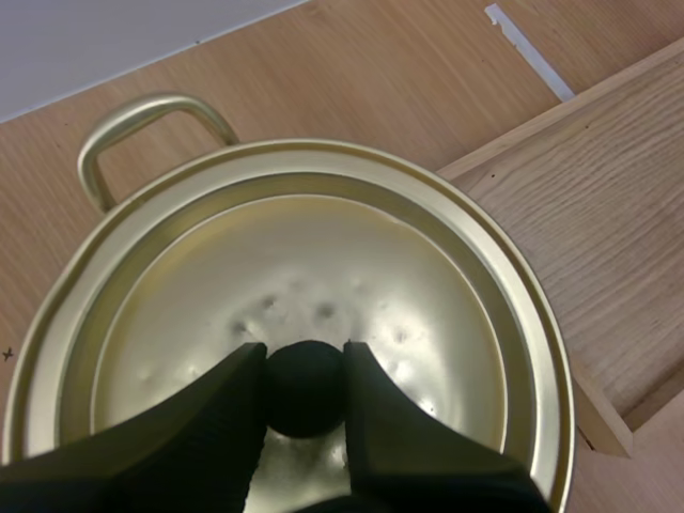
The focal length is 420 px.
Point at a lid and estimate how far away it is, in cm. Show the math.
Position in the image: (276, 243)
Endpoints: (51, 291), (559, 334)
Size in pixels = sqrt((559 - 51)^2 + (334 - 291)^2) = 510 px
Real size ≈ 16.8 cm
Depth = focal length * real size / size in pixels = 420 * 16.8 / 510 = 13.8 cm
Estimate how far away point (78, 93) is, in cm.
23.0
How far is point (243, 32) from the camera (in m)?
0.255
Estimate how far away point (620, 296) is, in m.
0.225
